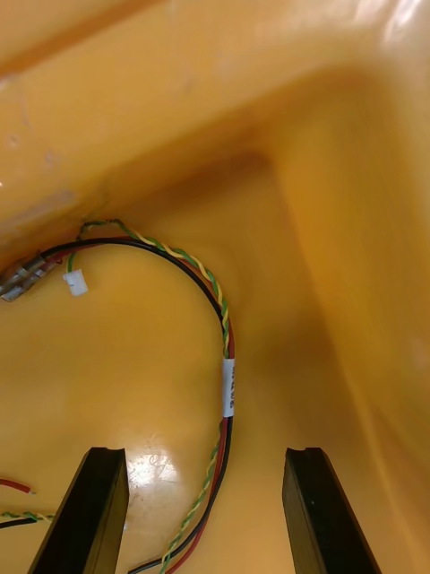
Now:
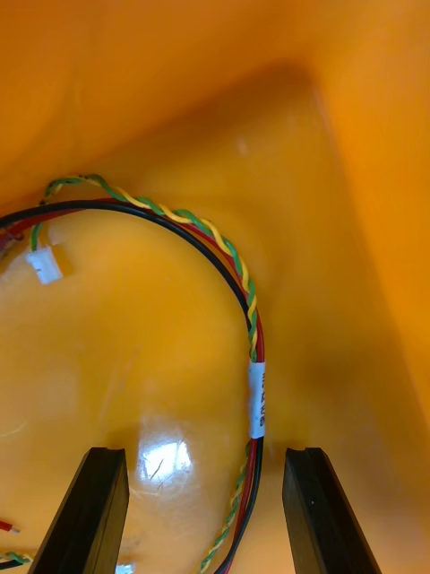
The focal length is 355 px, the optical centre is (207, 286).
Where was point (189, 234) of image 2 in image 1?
[182, 264]
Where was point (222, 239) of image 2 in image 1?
[205, 270]
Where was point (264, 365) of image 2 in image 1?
[234, 361]
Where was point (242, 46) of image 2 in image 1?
[224, 139]
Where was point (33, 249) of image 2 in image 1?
[69, 270]
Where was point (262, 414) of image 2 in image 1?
[231, 399]
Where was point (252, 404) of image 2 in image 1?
[224, 390]
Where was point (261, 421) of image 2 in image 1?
[231, 404]
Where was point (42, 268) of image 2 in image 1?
[74, 284]
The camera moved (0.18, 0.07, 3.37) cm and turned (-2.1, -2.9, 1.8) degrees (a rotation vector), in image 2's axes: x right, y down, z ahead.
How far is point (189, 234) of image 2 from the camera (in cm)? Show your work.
Match in image 1: (182, 264)
Lens distortion: small
Corrected for the turn = (182, 264) rotated by (2.1, 2.9, -1.8) degrees = (199, 251)
Disparity in y = 251 - 234 = 17 px
Pixels from centre = 251 - 286 = -35 px
Depth = (focal length × move down - pixels from centre × move ahead) / disparity = (355 × 0.07 - (-35) × 3.37) / 17 = (24.85 - (-117.95)) / 17 = 142.8 / 17 = 8.4 cm
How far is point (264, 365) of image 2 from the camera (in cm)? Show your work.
Match in image 1: (234, 361)
Lens distortion: small
Corrected for the turn = (234, 361) rotated by (2.1, 2.9, -1.8) degrees = (254, 347)
Disparity in y = 347 - 365 = -18 px
Pixels from centre = 347 - 286 = 61 px
Depth = (focal length × move down - pixels from centre × move ahead) / disparity = (355 × 0.07 - 61 × 3.37) / (-18) = (24.85 - 205.57) / (-18) = -180.72 / (-18) = 10.0 cm
